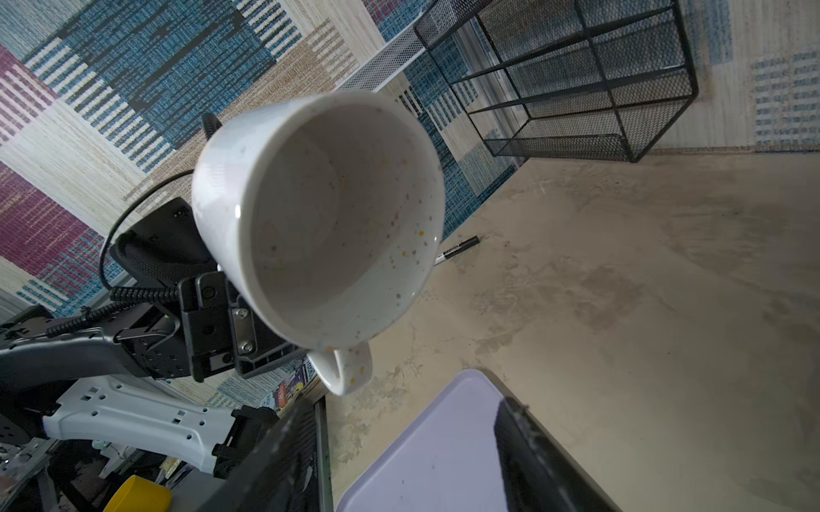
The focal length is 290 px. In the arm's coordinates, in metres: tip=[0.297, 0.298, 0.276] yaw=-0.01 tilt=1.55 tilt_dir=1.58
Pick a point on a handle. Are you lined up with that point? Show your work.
Handle: at (343, 367)
Spot straight below the gripper: below the picture
Gap right in the picture ≈ -0.025 m
Gap up in the picture ≈ 0.027 m
Picture right, in the arm's axes = (cos(yaw), sin(yaw)) = (cos(-0.01), sin(-0.01)) = (1.000, -0.010)
Picture up, in the arm's axes = (-sin(yaw), cos(yaw)) = (0.010, 1.000)
Move = gap right × picture right + gap up × picture up = -0.025 × (1.000, -0.010) + 0.027 × (0.010, 1.000) = (-0.025, 0.027) m
Goal = tip + move = (0.297, 0.298) + (-0.025, 0.027) = (0.272, 0.325) m
Distance to move = √((-0.025)² + 0.027²) = 0.037 m
Lined up (within 0.02 m)? 0.037 ≥ 0.02, so no
